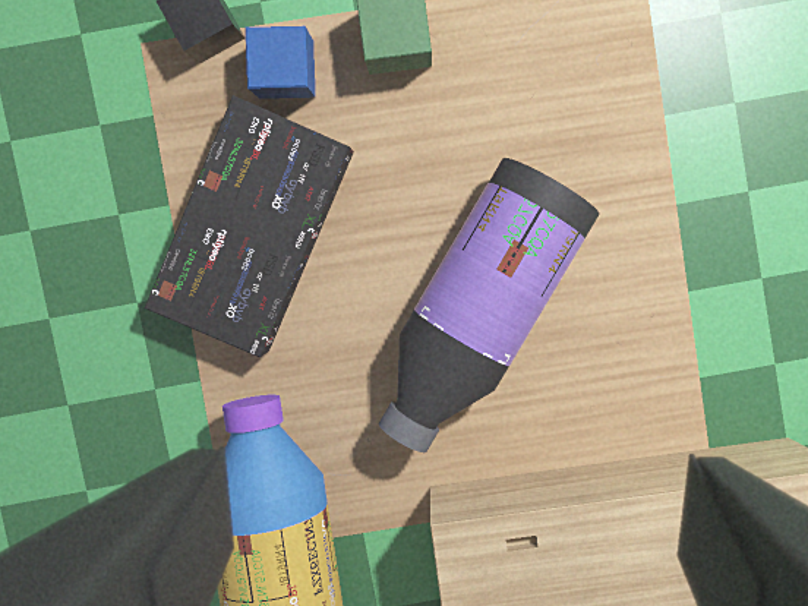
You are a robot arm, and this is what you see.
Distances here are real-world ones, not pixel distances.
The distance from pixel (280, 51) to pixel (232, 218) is 9.0 cm.
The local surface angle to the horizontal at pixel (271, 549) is 12°.
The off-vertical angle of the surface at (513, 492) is 0°.
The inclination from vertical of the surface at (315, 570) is 39°.
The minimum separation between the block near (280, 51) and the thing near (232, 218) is 0.6 cm.
